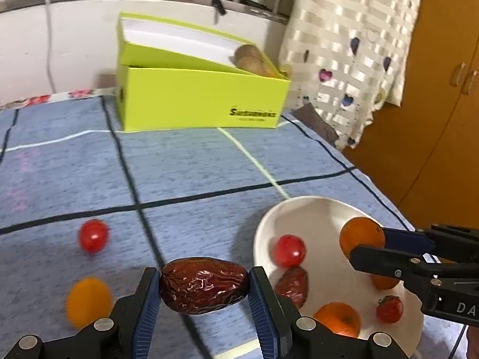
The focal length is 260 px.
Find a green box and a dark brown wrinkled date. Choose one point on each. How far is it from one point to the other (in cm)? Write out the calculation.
Green box: pixel (177, 73), depth ≈ 31.5 cm
Dark brown wrinkled date: pixel (198, 284), depth ≈ 10.5 cm
Offset in the image plane ≈ 21.1 cm
Depth offset = 31.5 − 10.5 = 21.0 cm
Distance = √(offset in the image plane² + depth offset²) = √(21.1² + 21.0²) = 29.8 cm
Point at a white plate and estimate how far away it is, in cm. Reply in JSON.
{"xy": [316, 219], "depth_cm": 26.5}
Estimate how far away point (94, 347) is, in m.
0.06
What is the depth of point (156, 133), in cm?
35.5
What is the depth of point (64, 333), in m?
0.15
